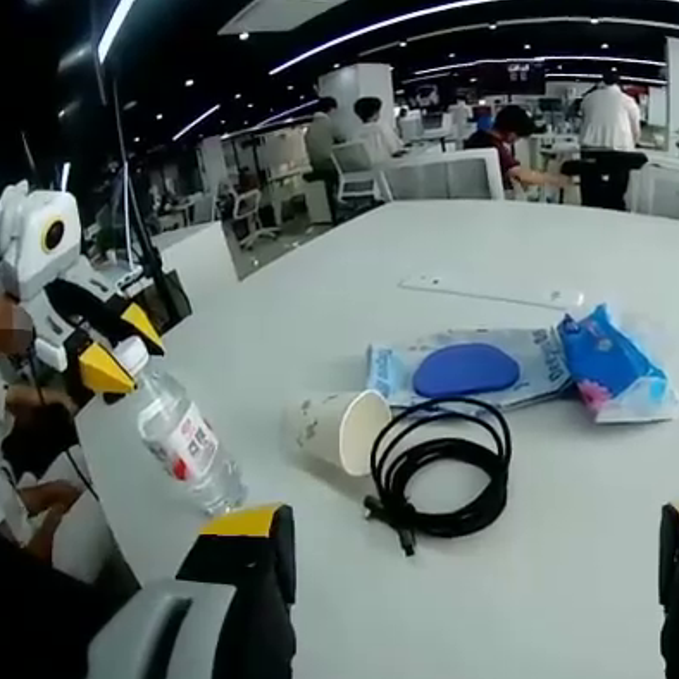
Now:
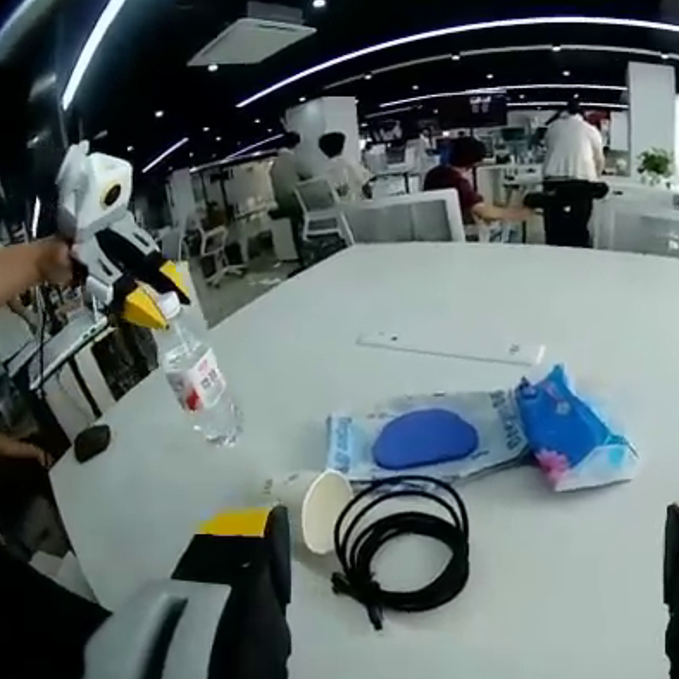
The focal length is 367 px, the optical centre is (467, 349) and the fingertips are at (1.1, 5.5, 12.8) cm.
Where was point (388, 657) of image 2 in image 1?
[419, 583]
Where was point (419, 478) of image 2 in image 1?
[461, 401]
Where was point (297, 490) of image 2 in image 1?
[335, 408]
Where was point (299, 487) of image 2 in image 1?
[338, 405]
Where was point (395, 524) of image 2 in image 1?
[432, 450]
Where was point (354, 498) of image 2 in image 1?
[392, 421]
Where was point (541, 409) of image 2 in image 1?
[583, 345]
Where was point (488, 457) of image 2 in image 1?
[529, 388]
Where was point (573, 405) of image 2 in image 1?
[615, 341]
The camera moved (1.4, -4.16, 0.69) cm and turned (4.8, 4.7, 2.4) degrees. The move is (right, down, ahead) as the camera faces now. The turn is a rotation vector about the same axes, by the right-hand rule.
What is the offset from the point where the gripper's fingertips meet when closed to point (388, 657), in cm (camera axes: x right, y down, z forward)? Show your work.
Match in image 1: (419, 583)
Lens distortion: too large to triangulate
Depth by eye ≈ 19.9 cm
Right of the camera ≈ -6.0 cm
Down from the camera ≈ 23.4 cm
Offset = (right, down, depth) − fingertips = (-6.0, 23.4, 19.9) − (1.1, 5.5, 12.8) = (-7.1, 17.9, 7.1) cm
If I closed now, would that point be between the fingertips? no
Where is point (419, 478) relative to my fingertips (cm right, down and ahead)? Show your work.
Match in image 1: (461, 401)
Lens distortion: too large to triangulate
Depth by eye ≈ 30.6 cm
Right of the camera ≈ -4.2 cm
Down from the camera ≈ 11.3 cm
Offset = (right, down, depth) − fingertips = (-4.2, 11.3, 30.6) − (1.1, 5.5, 12.8) = (-5.3, 5.8, 17.8) cm
If I closed now, would that point be between the fingertips? no
